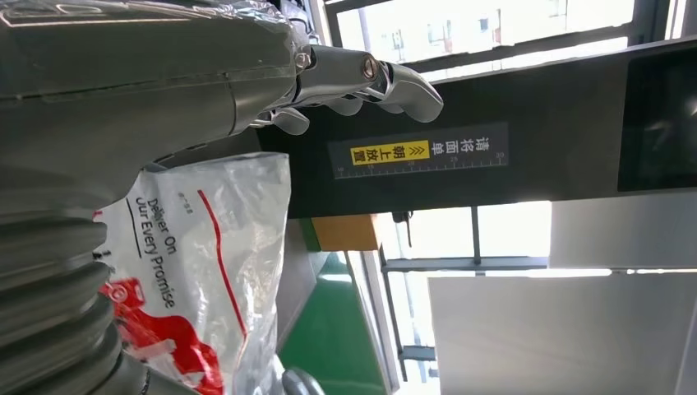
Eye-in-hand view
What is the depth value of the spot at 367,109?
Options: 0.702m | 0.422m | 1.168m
0.422m
